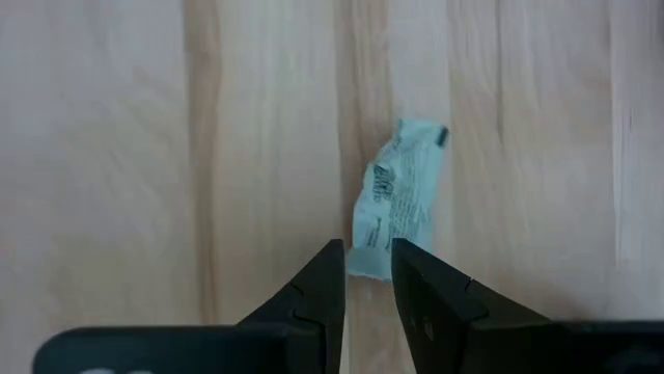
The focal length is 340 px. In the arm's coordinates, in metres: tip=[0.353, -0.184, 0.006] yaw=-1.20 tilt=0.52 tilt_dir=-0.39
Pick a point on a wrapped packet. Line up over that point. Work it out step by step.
Wrapped packet: pixel (399, 197)
Going straight down, the gripper lands at: (364, 249)
Error right in the image ≈ 0.012 m
Error up in the image ≈ 0.017 m
Image right, in the arm's axes = (cos(yaw), sin(yaw)) = (cos(-1.20), sin(-1.20)) = (0.362, -0.932)
Image up, in the arm's axes = (-sin(yaw), cos(yaw)) = (0.932, 0.362)
Move = error right × image right + error up × image up = 0.012 × (0.362, -0.932) + 0.017 × (0.932, 0.362) = (0.020, -0.005) m
Goal = tip + move = (0.353, -0.184) + (0.020, -0.005) = (0.373, -0.189) m
Length of the move = √(0.020² + (-0.005)²) = 0.021 m
Lined up before moving (within 0.02 m)? 0.021 ≥ 0.02, so no
